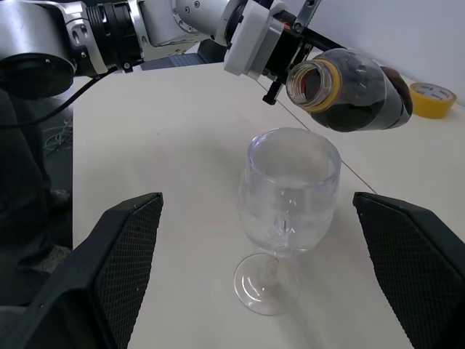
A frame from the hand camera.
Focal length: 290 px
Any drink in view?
yes
